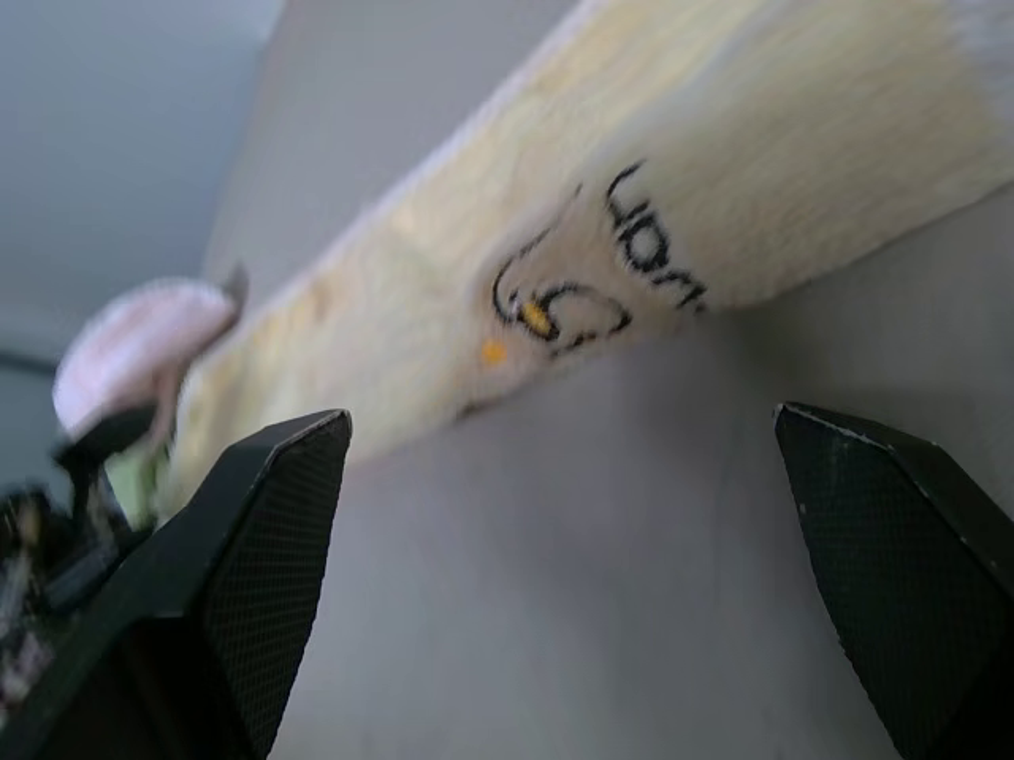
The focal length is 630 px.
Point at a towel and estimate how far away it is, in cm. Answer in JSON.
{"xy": [685, 159], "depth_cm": 9.8}
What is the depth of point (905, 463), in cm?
7.0
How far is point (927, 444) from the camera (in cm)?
7.4
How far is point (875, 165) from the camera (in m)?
0.087
